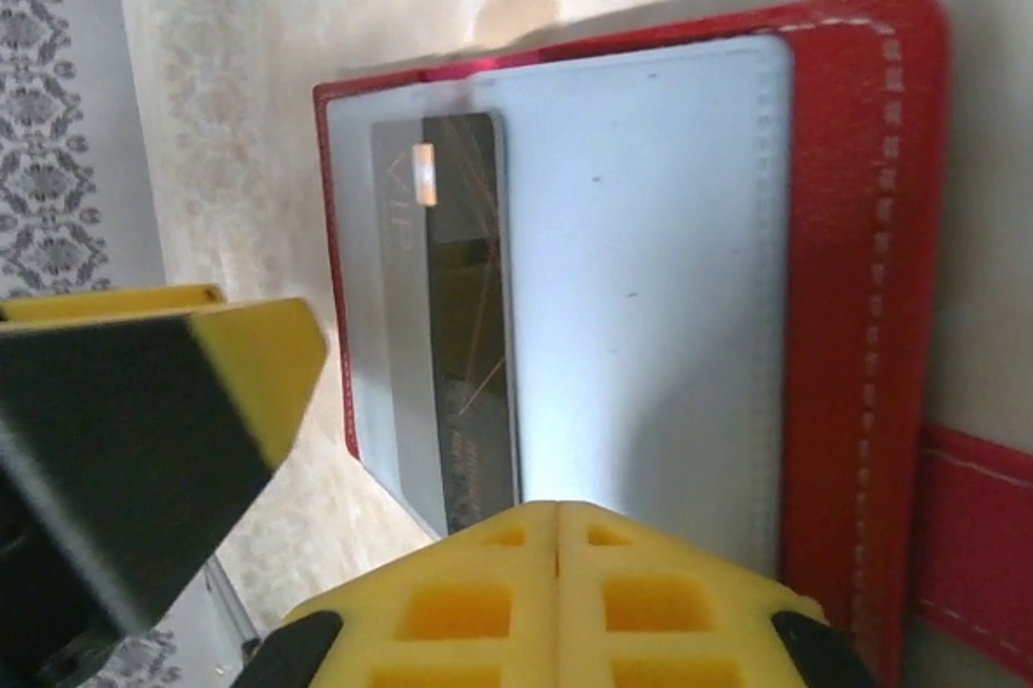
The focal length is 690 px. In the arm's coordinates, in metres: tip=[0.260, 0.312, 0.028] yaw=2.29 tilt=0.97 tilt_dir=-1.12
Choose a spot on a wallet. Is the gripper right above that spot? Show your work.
Wallet: pixel (860, 289)
Going straight down, the gripper lands at: (618, 511)
Gap right in the picture ≈ 0.031 m
Gap up in the picture ≈ 0.039 m
Picture right, in the arm's axes = (cos(yaw), sin(yaw)) = (cos(2.29), sin(2.29)) = (-0.659, 0.752)
Picture up, in the arm's axes = (-sin(yaw), cos(yaw)) = (-0.752, -0.659)
Move = gap right × picture right + gap up × picture up = 0.031 × (-0.659, 0.752) + 0.039 × (-0.752, -0.659) = (-0.050, -0.002) m
Goal = tip + move = (0.260, 0.312) + (-0.050, -0.002) = (0.210, 0.310) m
Distance to move = √((-0.050)² + (-0.002)²) = 0.050 m
Lined up (within 0.02 m)? 0.050 ≥ 0.02, so no
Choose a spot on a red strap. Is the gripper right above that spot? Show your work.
Red strap: pixel (1007, 532)
Going straight down, the gripper lands at: (618, 511)
Gap right in the picture ≈ 0.046 m
Gap up in the picture ≈ 0.018 m (measured in the arm's xy plane; from this camera angle, the point appears below the landing spot)
Picture right, in the arm's axes = (cos(yaw), sin(yaw)) = (cos(2.29), sin(2.29)) = (-0.659, 0.752)
Picture up, in the arm's axes = (-sin(yaw), cos(yaw)) = (-0.752, -0.659)
Move = gap right × picture right + gap up × picture up = 0.046 × (-0.659, 0.752) + 0.018 × (-0.752, -0.659) = (-0.044, 0.023) m
Goal = tip + move = (0.260, 0.312) + (-0.044, 0.023) = (0.216, 0.335) m
Distance to move = √((-0.044)² + 0.023²) = 0.050 m
Lined up (within 0.02 m)? 0.050 ≥ 0.02, so no
